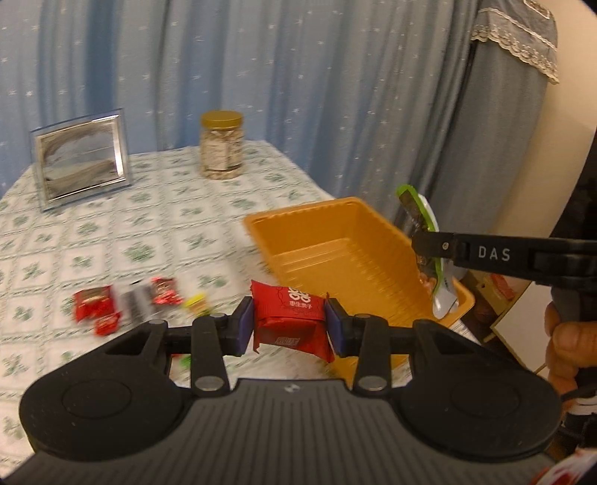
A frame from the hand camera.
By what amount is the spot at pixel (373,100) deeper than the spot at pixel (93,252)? 65.0 centimetres.
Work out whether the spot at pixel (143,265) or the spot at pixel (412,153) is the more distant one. The spot at pixel (412,153).
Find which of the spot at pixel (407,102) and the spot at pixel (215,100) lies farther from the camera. The spot at pixel (407,102).
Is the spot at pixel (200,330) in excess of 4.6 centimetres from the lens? Yes.
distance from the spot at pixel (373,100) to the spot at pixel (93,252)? 109.4 centimetres.
